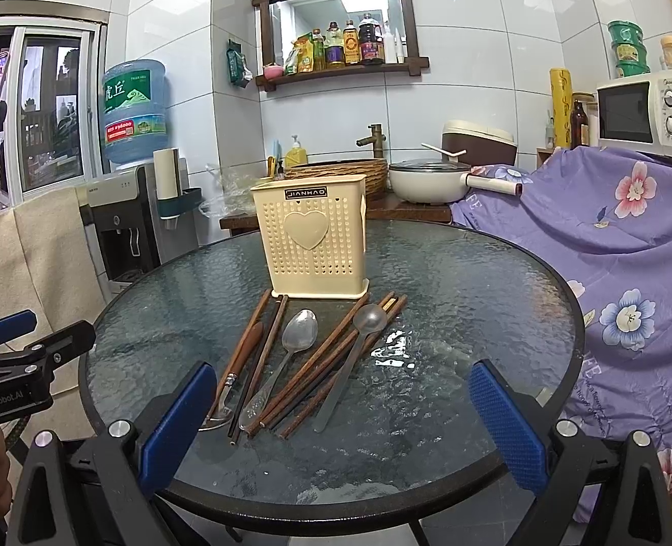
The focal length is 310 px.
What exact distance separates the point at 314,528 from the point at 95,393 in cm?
27.1

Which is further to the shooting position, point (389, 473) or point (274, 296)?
point (274, 296)

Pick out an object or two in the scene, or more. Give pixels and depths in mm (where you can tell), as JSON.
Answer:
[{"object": "wooden-handled spoon", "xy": [244, 350], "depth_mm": 307}, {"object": "purple flowered cloth", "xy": [646, 258]}, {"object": "metal spoon", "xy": [298, 332], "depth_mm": 323}, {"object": "round glass table", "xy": [468, 289]}, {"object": "cream perforated utensil holder", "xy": [313, 243], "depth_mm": 395}, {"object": "grey spoon", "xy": [369, 322], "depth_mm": 325}]

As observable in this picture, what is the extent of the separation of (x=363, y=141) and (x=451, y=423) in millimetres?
1168

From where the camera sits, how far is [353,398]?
248 millimetres

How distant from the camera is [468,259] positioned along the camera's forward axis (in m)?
0.52

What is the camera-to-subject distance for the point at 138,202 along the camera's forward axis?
0.86 meters

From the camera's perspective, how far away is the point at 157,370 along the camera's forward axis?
0.29 metres

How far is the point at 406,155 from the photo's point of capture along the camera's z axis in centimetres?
129.6

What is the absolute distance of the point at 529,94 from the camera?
1.05 meters

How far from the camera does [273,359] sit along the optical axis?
30.7 centimetres

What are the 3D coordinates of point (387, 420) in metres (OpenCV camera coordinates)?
(0.040, 0.115, 0.222)

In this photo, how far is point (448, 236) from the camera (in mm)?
652

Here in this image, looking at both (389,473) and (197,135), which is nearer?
(389,473)

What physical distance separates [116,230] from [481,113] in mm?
1557

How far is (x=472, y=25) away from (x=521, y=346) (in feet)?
4.73

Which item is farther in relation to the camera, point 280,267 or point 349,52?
point 349,52

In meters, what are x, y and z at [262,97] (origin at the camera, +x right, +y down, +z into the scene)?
(-0.354, -0.840, 1.310)
